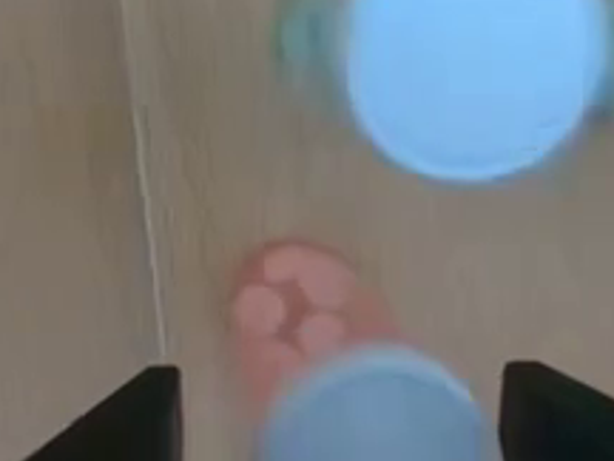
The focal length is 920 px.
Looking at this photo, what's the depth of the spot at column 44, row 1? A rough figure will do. 182 millimeters
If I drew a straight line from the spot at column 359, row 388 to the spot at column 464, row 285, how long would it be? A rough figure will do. 73 millimeters
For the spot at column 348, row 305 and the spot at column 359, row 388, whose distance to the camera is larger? the spot at column 348, row 305
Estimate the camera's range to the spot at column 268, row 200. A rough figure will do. 152 millimeters
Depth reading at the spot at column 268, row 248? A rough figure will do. 153 millimeters
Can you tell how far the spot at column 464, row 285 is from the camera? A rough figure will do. 161 millimeters
